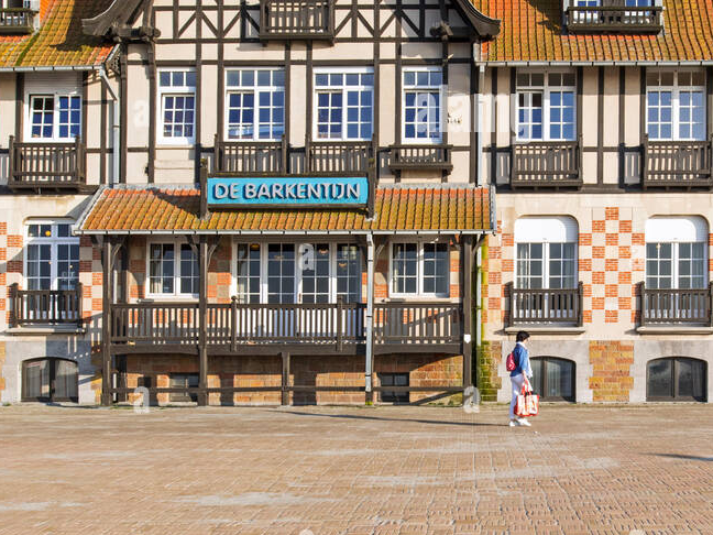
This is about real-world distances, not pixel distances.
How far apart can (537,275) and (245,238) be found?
705cm

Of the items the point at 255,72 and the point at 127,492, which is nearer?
the point at 127,492

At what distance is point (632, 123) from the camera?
31141mm

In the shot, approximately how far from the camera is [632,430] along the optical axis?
960 inches

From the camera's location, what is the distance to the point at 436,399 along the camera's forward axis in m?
31.1

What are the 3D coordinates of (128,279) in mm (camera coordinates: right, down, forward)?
(-5406, 250, 31923)

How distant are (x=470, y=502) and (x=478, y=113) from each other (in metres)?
17.7

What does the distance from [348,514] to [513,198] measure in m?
18.3

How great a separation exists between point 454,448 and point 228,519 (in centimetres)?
809

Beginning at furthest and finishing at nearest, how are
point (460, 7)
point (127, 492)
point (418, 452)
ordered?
1. point (460, 7)
2. point (418, 452)
3. point (127, 492)

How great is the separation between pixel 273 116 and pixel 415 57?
12.2ft

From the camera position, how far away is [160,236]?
30949mm

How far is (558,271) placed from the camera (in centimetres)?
3147

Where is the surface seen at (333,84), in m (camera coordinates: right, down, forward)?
(-0.55, -4.44, 31.72)

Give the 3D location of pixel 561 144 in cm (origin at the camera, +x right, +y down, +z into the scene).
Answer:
(493, -294, 3121)

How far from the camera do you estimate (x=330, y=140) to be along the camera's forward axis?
103ft

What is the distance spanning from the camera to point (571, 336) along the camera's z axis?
103ft

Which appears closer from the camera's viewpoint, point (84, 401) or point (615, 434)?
point (615, 434)

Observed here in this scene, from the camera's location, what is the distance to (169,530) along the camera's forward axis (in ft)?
42.6

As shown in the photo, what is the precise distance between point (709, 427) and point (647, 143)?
839cm

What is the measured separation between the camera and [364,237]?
30.9 m

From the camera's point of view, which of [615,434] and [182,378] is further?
[182,378]

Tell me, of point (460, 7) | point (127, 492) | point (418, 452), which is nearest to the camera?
point (127, 492)
